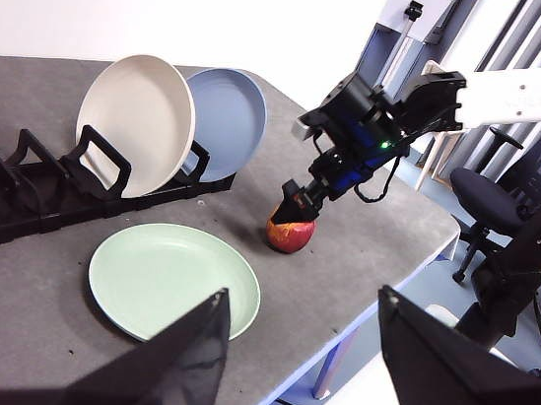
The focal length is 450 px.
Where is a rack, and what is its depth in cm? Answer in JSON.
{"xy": [46, 195], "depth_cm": 56.5}
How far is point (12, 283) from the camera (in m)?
0.467
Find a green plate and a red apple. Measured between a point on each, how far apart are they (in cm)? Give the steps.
Green plate: pixel (154, 270), depth ~ 55.4 cm
Red apple: pixel (288, 237), depth ~ 67.6 cm
Offset across the image ~ 16.4 cm
Depth offset = 67.6 - 55.4 = 12.2 cm
Distance = sqrt(offset across the image**2 + depth offset**2) = sqrt(16.4**2 + 12.2**2) = 20.4 cm
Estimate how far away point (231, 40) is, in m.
1.243
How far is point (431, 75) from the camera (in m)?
0.543
